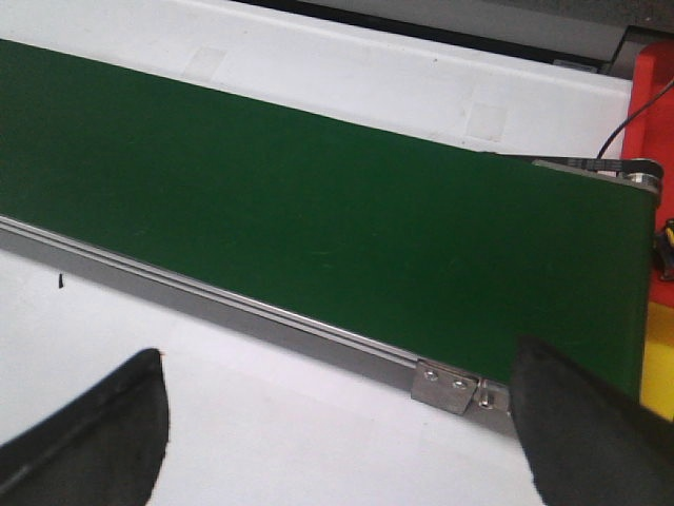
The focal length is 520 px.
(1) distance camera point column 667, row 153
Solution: 16.6 in
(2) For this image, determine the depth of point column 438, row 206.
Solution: 12.9 in
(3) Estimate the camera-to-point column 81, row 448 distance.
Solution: 3.1 in
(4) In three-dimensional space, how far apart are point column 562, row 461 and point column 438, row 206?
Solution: 9.5 in
